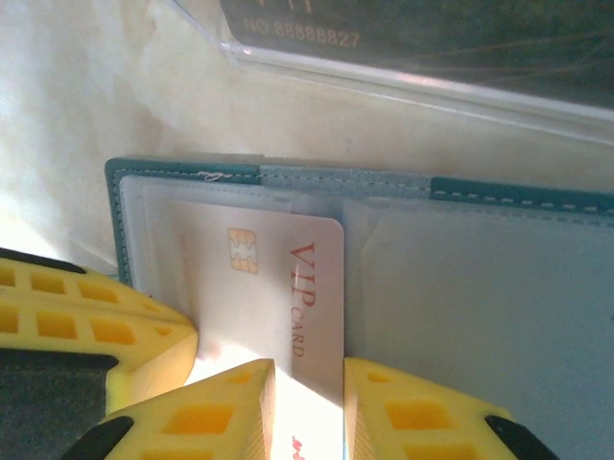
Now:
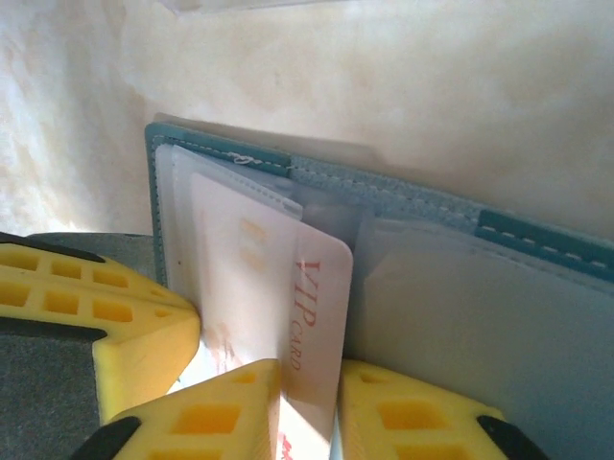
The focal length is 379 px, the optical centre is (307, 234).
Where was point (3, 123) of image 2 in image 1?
out of view
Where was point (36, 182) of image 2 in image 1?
out of view
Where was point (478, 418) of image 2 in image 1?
on the gripper
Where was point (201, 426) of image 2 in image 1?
on the gripper
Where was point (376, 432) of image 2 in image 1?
on the gripper
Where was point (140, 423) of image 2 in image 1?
on the gripper
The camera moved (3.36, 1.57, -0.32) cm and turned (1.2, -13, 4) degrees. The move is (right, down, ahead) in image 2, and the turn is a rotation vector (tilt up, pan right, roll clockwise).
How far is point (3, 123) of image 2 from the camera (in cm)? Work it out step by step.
In image 1: out of view, so can't triangulate
Estimated depth ≈ 20.9 cm
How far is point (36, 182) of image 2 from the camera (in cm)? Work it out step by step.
In image 1: out of view, so can't triangulate
Estimated depth ≈ 20.4 cm
